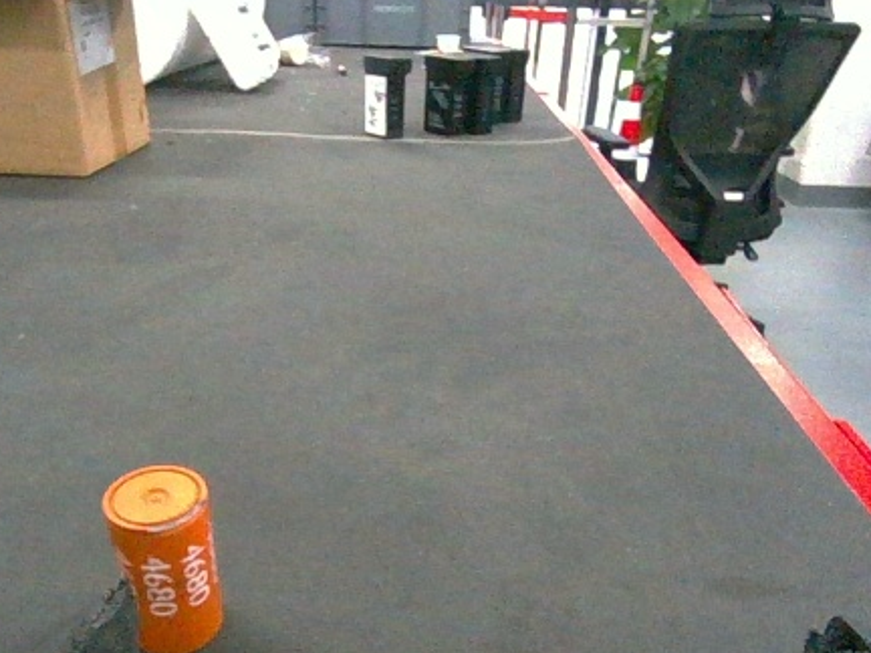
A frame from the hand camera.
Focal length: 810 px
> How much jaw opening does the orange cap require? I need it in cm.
For the orange cap, the width is 4.0 cm.
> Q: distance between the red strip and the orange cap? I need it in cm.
The distance from the red strip to the orange cap is 53.2 cm.
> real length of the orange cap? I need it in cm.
The overall length of the orange cap works out to 9.0 cm.
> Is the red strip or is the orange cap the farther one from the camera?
In this photo, of the red strip and the orange cap, the more distant one is the red strip.
